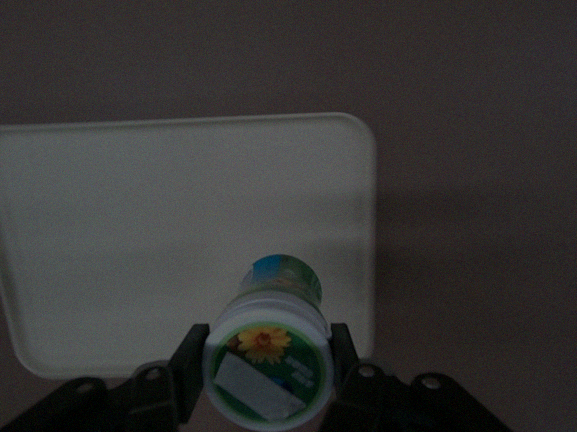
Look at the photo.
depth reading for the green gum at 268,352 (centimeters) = 13.6
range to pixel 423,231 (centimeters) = 34.9
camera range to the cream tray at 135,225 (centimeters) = 35.0
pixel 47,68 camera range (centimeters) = 32.1
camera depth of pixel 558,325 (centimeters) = 36.8
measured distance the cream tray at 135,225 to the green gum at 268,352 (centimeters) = 26.5
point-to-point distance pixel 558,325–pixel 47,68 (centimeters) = 57.5
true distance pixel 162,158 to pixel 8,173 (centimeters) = 15.7
